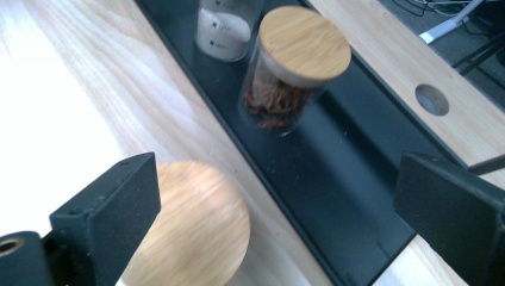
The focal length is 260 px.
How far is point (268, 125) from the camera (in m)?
0.231
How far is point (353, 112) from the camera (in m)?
0.277
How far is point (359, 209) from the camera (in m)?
0.228
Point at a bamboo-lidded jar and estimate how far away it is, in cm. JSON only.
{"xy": [300, 58], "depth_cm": 17.0}
